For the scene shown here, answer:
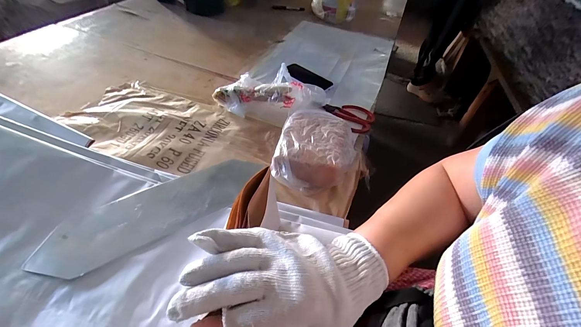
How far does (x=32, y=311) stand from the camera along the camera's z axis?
0.985 feet

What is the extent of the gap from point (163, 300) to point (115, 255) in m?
0.09

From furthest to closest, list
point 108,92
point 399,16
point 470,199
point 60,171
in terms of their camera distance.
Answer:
point 399,16
point 108,92
point 60,171
point 470,199

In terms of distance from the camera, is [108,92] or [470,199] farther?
[108,92]

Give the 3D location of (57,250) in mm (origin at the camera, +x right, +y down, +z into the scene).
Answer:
(-304, 113, 346)

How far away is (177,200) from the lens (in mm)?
422

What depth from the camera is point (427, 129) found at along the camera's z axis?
1.78 meters

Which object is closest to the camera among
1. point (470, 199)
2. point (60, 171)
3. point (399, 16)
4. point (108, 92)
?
point (470, 199)

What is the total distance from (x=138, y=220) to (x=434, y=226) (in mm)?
392

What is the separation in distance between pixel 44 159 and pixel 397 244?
534mm

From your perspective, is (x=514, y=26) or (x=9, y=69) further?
(x=514, y=26)

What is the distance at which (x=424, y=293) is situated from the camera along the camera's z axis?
321 millimetres

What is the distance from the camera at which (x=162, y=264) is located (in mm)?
348

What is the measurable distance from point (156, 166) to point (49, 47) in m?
0.62

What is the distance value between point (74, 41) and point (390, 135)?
1.63 m

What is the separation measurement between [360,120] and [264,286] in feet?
1.68

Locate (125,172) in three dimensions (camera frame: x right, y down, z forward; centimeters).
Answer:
(-28.0, 1.5, 44.9)

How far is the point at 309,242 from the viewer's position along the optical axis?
24.7cm

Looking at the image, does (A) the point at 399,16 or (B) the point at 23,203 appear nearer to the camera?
(B) the point at 23,203

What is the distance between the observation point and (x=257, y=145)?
0.55 meters

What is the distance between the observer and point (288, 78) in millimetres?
674

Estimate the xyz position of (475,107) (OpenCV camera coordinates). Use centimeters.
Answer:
(102.3, -30.7, 146.2)

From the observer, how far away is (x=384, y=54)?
0.92 meters
